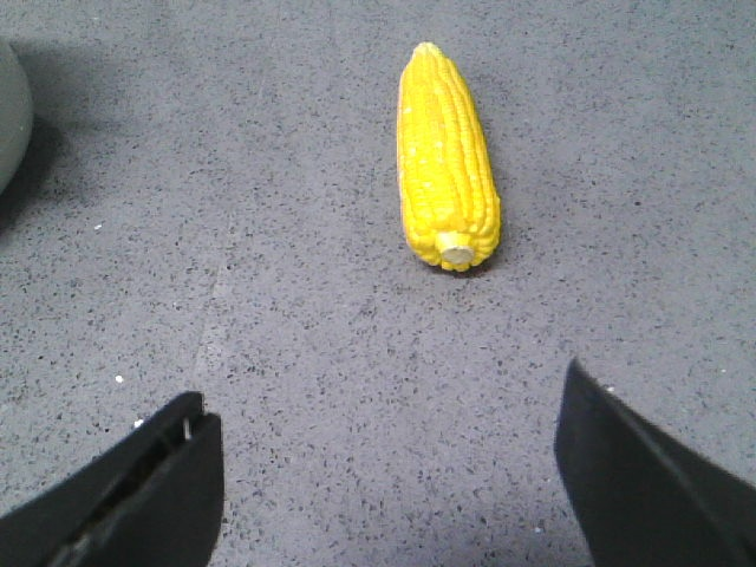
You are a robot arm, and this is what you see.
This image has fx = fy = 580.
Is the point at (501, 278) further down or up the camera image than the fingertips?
up
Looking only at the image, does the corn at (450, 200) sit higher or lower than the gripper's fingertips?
higher
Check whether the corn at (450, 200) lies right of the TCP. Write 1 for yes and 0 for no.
1
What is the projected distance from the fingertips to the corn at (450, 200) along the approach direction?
7.1 in
